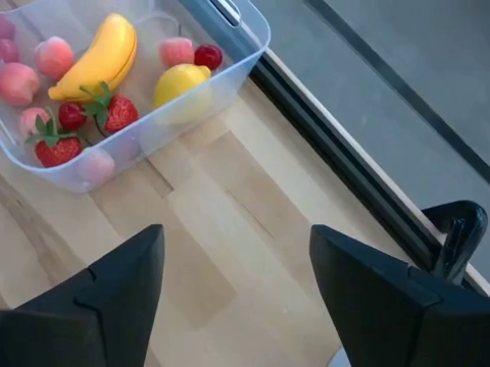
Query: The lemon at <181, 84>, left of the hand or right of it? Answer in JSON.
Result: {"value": "left"}
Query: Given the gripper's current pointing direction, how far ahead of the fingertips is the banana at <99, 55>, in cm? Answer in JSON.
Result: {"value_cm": 18.7}
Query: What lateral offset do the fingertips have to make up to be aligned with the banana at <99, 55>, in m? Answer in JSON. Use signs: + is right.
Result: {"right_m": -0.105}
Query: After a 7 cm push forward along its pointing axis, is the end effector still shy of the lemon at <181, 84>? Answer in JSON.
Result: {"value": true}
